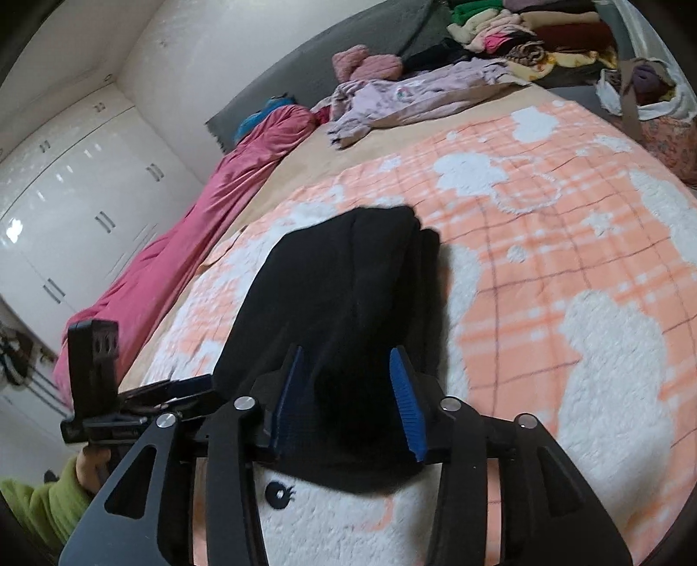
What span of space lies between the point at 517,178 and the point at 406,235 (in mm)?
184

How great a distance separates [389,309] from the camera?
0.553 ft

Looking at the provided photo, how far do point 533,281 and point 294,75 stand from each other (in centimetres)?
205.2

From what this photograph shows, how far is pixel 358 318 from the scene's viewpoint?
16.7 cm

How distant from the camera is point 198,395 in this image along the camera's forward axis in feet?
0.591

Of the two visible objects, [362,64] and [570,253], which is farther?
[362,64]

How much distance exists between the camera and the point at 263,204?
80.4 centimetres

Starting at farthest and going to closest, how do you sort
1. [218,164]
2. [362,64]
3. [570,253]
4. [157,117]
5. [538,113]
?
1. [157,117]
2. [218,164]
3. [362,64]
4. [538,113]
5. [570,253]

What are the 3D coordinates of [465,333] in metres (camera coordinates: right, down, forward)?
(0.085, 0.036, 0.180)

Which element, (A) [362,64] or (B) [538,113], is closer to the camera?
(B) [538,113]

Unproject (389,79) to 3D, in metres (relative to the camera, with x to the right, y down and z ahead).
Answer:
(0.228, -1.131, 1.164)

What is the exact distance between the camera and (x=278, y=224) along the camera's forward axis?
0.537 meters

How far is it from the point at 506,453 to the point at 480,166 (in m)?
0.350

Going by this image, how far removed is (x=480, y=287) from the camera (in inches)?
7.73

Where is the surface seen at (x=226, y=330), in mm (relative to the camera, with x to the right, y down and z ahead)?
(-188, 73, 379)

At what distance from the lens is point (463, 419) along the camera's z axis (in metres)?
0.068

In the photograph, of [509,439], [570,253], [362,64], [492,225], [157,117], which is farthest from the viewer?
[157,117]

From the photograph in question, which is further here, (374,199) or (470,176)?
(374,199)

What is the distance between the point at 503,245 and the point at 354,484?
0.732 ft

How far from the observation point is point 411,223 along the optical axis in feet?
0.689

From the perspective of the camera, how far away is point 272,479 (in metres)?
0.172

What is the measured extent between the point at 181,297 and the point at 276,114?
1.228 m

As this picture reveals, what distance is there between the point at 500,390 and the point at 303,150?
1.226 m
